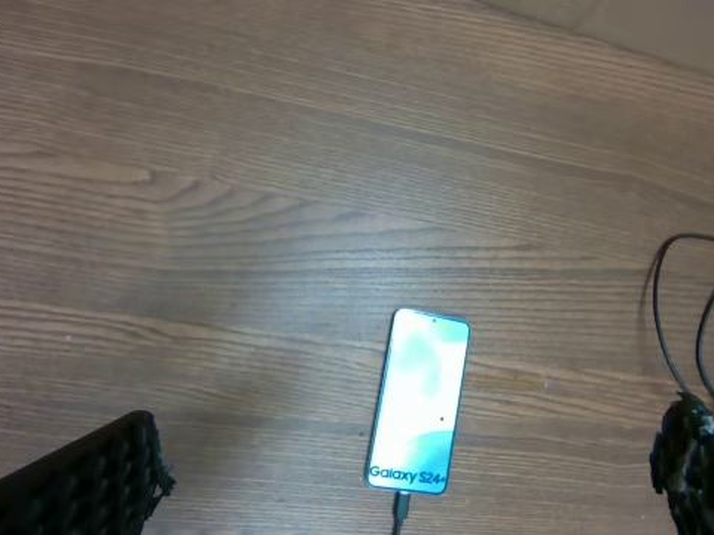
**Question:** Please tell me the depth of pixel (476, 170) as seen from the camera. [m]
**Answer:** Roughly 0.487 m.

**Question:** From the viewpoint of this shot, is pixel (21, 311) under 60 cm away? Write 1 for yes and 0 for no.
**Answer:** 1

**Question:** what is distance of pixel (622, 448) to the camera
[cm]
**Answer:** Roughly 47.6 cm from the viewpoint.

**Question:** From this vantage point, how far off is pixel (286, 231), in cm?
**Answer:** 44.2 cm or so.

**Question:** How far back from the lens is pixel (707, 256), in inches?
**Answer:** The camera is 20.8 in from pixel (707, 256).

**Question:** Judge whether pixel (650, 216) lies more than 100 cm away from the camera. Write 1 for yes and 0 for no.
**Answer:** 0

